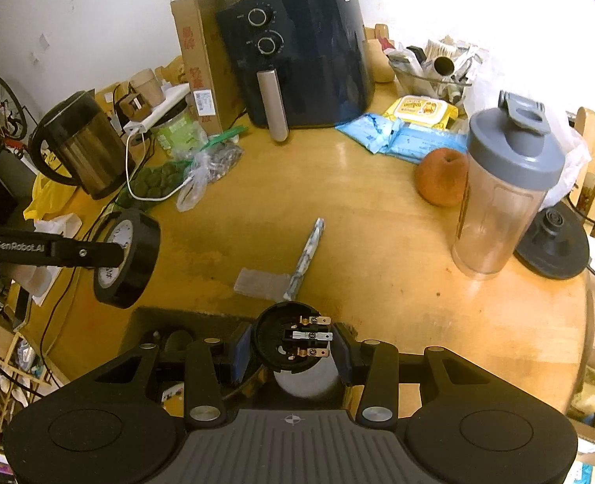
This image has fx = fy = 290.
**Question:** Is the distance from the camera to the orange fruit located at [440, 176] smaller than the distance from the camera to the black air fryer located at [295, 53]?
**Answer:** yes

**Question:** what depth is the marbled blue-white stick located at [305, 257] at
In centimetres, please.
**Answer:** 34.9 centimeters

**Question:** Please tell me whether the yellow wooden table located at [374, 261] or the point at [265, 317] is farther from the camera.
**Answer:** the yellow wooden table located at [374, 261]

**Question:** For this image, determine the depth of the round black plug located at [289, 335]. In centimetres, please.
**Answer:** 13.9 centimeters

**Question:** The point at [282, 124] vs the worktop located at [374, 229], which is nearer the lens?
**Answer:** the worktop located at [374, 229]

